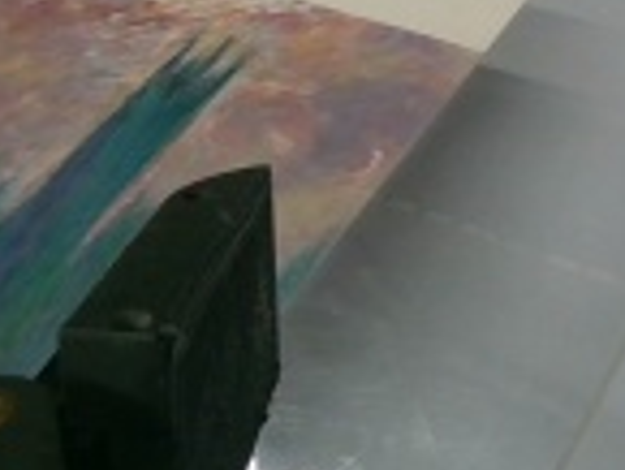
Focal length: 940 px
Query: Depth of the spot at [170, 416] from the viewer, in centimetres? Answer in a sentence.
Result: From the viewpoint of this photo, the spot at [170, 416] is 7.2 centimetres away.
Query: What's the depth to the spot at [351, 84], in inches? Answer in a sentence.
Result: Measured from the camera, the spot at [351, 84] is 6.4 inches away.
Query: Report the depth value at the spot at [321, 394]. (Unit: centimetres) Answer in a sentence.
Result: From where the picture was taken, the spot at [321, 394] is about 17.6 centimetres away.
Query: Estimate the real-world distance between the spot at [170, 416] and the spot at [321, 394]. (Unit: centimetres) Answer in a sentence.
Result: The actual distance between the spot at [170, 416] and the spot at [321, 394] is close to 10.6 centimetres.
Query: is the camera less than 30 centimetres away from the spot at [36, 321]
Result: Yep
